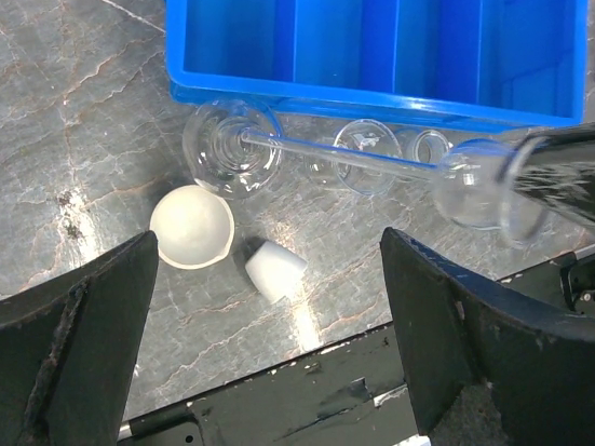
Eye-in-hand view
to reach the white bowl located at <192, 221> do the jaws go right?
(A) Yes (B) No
(B)
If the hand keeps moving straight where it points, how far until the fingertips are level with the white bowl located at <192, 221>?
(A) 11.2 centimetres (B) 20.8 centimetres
(A)
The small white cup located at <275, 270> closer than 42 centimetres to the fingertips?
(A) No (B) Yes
(B)
